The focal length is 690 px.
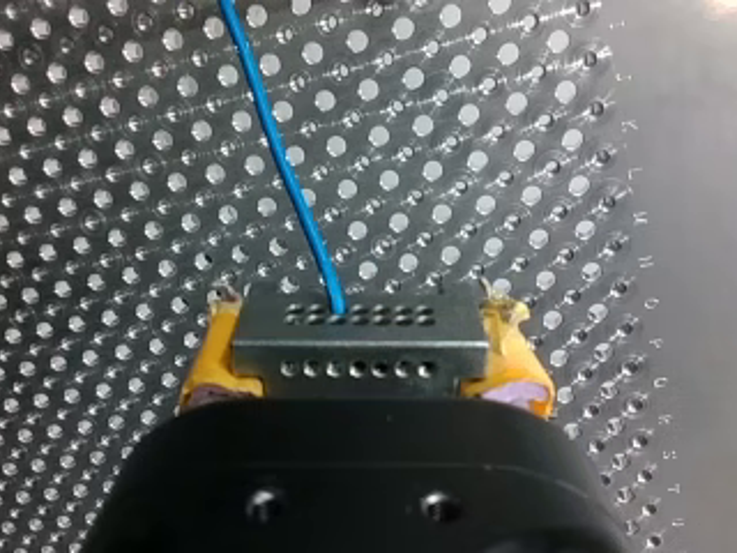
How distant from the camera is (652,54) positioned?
281 millimetres

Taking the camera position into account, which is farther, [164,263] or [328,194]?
[164,263]

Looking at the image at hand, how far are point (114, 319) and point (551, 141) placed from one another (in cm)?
23.6

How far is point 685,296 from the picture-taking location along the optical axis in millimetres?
313

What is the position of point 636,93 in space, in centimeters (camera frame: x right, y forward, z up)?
(11.0, 28.7, 7.5)

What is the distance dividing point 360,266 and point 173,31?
135 millimetres

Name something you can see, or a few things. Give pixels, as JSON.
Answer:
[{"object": "connector", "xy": [355, 342]}]

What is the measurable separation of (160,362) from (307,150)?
0.142 meters

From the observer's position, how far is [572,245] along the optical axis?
0.312 meters

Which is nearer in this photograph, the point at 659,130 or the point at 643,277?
the point at 659,130

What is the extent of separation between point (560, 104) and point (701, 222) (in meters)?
0.079

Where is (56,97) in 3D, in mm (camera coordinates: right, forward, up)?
(-147, 325, 84)

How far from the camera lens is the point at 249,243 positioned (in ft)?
1.101

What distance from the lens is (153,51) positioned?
0.311m

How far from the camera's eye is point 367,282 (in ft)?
1.096

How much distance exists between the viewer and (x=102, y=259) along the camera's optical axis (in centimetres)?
35.0

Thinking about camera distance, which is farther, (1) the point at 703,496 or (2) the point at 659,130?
(1) the point at 703,496

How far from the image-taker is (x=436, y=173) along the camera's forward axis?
12.25 inches
